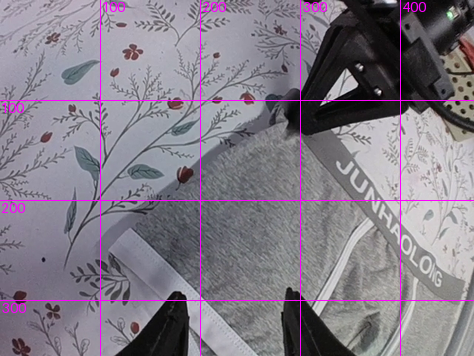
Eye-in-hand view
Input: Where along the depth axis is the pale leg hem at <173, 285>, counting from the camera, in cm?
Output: 14.0
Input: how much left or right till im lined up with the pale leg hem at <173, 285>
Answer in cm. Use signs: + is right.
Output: -3.8
